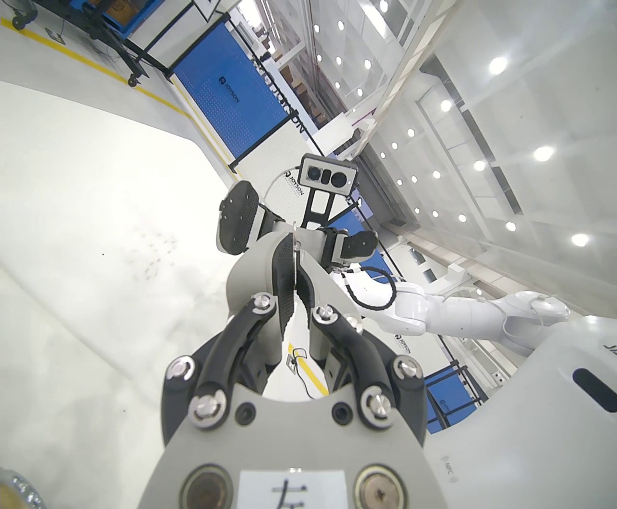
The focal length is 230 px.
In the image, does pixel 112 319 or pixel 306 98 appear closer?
pixel 112 319

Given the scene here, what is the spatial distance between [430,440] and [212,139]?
145.84 inches

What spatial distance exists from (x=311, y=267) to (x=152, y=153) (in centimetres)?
49.8

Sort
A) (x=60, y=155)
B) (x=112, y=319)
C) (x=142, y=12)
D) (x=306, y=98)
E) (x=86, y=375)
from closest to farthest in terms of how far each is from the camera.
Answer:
(x=86, y=375), (x=112, y=319), (x=60, y=155), (x=142, y=12), (x=306, y=98)

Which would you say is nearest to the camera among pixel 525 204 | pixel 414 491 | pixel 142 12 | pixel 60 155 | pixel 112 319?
pixel 414 491

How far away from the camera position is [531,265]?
4.219 metres

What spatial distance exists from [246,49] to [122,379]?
12.303ft

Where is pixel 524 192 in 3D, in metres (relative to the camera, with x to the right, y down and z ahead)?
(3.851, -1.079, 3.723)

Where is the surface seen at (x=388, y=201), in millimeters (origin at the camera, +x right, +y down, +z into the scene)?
(2650, -1629, 6896)

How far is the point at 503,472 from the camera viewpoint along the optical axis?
0.915 ft

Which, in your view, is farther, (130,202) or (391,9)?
(391,9)

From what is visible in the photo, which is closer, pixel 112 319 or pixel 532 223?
pixel 112 319

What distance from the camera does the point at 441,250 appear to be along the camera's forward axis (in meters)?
6.142

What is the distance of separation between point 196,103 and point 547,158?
199.41 inches

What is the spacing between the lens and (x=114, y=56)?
1928 millimetres

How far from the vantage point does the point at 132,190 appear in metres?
0.351

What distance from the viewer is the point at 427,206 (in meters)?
6.432

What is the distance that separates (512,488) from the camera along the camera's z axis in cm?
26.0

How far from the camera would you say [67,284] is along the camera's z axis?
210 millimetres

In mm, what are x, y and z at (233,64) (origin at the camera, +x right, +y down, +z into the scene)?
(-853, -2430, 2821)

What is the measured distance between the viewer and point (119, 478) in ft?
0.556

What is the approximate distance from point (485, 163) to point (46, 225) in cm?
568.4

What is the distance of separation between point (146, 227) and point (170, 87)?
359.5cm
